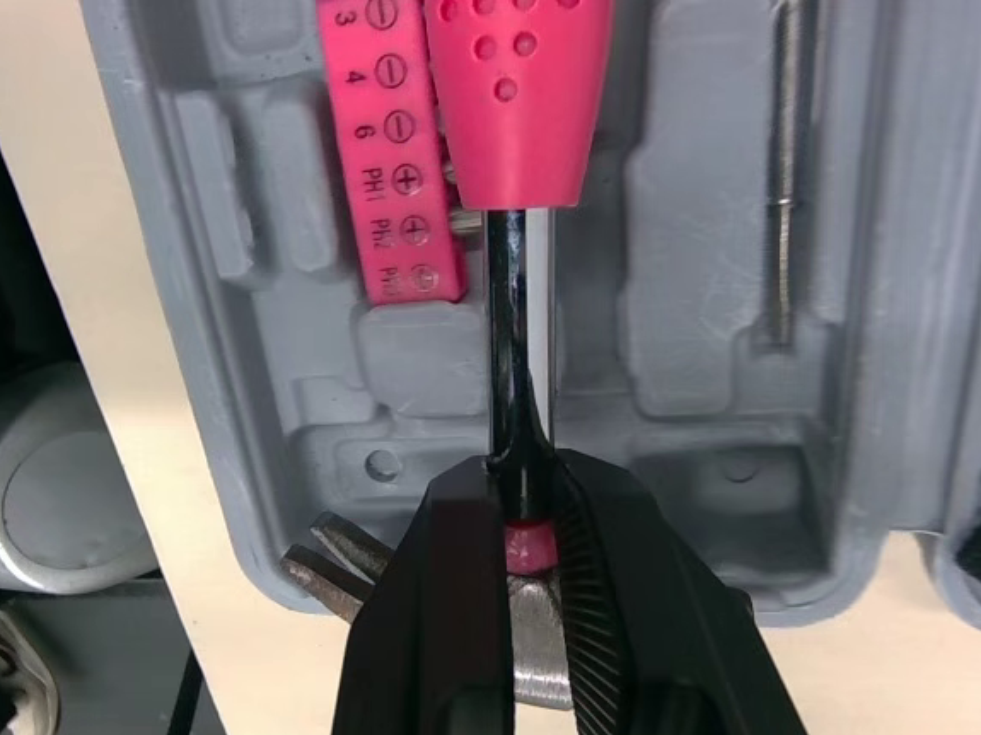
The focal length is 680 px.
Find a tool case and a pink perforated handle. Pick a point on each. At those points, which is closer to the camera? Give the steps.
Tool case: at (783, 456), depth ≈ 12.1 cm
Pink perforated handle: at (517, 63), depth ≈ 7.8 cm
Comparison: 7.8 < 12.1
Closer: pink perforated handle
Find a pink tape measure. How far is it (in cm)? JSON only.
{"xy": [374, 38], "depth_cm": 10.0}
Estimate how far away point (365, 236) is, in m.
0.114
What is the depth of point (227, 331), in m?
0.126
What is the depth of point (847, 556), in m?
0.119
